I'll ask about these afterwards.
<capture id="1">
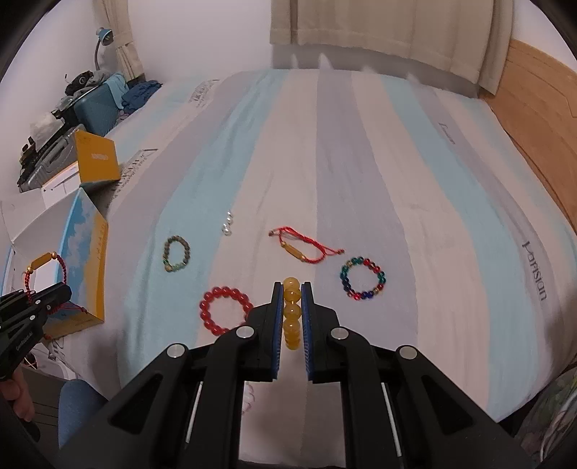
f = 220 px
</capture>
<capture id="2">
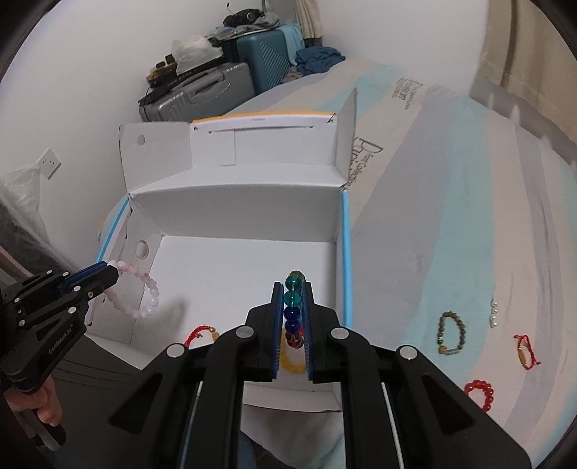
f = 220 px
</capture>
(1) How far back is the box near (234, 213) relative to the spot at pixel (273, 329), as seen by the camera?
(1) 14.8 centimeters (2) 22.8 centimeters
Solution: (2)
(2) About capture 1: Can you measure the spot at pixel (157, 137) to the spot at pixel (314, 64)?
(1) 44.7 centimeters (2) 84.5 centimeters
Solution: (2)
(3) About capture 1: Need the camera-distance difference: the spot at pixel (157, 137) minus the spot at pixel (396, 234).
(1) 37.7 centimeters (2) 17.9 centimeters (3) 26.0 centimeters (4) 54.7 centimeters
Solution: (3)
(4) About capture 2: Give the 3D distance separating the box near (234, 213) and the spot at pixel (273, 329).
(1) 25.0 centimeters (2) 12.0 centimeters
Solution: (1)
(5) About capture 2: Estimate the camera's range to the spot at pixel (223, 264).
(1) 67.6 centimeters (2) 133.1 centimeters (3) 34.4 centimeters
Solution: (3)
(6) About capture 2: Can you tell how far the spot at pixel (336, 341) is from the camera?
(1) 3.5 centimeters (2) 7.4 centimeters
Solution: (2)
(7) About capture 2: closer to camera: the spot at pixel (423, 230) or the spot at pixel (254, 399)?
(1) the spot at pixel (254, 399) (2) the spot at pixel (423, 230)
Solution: (1)
